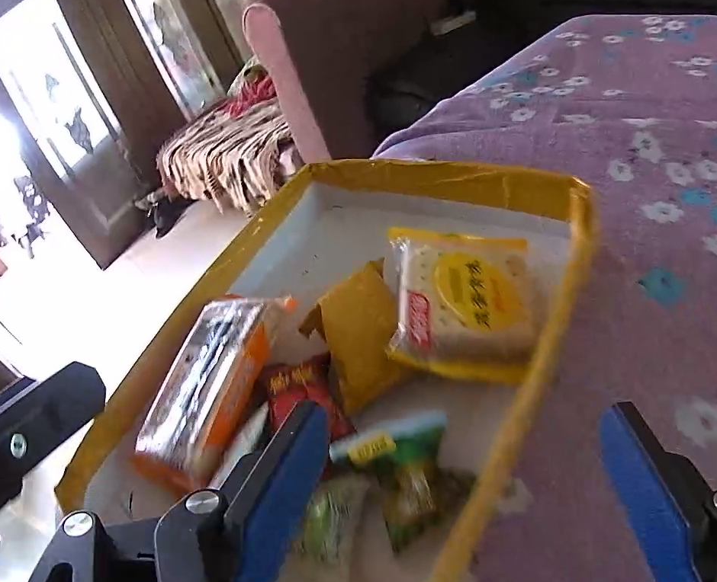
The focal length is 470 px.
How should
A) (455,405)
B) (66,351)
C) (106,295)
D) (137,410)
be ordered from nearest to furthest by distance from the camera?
(455,405), (137,410), (66,351), (106,295)

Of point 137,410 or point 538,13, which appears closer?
point 137,410

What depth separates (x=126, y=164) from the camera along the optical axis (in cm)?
276.8

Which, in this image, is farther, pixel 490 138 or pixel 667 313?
pixel 490 138

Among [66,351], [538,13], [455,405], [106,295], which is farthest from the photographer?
[106,295]

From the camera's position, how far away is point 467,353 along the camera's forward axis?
20.6cm

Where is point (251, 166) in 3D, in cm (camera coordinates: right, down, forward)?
(-42.7, -47.0, 173.9)

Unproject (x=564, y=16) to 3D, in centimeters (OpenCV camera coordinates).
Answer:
(61.7, -89.6, 121.4)

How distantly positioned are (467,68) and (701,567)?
145.2 centimetres

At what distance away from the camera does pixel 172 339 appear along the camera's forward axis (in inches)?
11.80

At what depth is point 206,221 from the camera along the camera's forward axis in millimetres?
2504

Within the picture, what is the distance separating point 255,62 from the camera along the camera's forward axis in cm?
238.8

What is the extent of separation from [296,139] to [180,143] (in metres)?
1.26

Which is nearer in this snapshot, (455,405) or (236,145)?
(455,405)

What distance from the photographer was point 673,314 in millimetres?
203

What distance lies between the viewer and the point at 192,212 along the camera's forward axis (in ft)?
8.86

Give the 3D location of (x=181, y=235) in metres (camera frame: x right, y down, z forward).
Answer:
(-1.016, -0.302, 2.530)

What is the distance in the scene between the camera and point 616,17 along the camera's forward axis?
51.6cm

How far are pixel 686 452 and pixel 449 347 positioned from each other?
11.7cm

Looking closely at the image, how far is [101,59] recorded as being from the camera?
2.39 m

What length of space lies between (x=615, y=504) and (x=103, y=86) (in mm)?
3217

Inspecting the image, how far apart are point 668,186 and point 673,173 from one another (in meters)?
0.01

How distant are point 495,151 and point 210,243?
6.908ft
